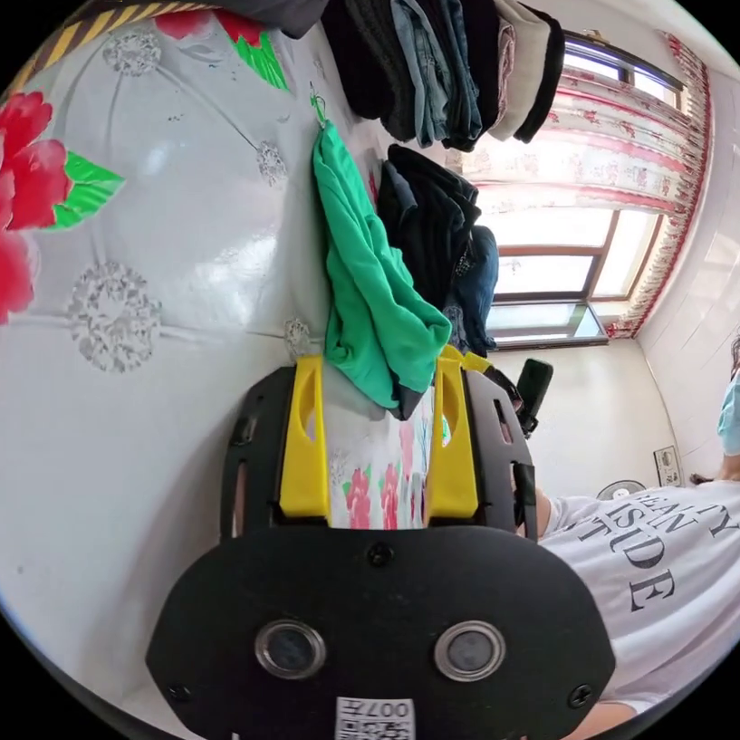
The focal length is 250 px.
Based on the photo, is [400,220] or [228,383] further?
[400,220]

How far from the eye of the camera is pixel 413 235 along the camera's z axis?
609 mm

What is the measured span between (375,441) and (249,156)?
0.403 meters

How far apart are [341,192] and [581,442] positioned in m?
3.265

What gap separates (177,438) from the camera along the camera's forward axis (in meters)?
0.096

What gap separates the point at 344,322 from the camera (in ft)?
0.894

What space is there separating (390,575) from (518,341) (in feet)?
10.495

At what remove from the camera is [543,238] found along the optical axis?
7.063 ft

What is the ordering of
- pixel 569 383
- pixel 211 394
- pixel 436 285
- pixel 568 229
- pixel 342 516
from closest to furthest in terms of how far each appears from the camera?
pixel 211 394, pixel 342 516, pixel 436 285, pixel 568 229, pixel 569 383

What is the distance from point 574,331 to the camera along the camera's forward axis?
272.3cm

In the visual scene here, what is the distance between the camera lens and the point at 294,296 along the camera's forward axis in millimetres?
207

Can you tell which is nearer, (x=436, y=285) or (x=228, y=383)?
(x=228, y=383)

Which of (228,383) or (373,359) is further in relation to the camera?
(373,359)

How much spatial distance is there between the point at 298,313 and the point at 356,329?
7.2cm

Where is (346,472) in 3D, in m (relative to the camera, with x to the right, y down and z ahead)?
(-0.029, 0.121, 0.290)

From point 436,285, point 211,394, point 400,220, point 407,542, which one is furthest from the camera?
point 436,285

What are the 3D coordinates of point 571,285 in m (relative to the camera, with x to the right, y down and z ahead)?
(2.623, -1.082, 2.575)

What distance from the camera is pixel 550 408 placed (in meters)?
2.514

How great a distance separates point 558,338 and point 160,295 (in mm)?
3539

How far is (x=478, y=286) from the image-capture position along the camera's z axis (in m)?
0.763

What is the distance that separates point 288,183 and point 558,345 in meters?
3.532

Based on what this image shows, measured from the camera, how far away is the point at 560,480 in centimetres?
208.7

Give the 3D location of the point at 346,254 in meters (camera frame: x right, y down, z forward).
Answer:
(-0.024, -0.111, 0.230)
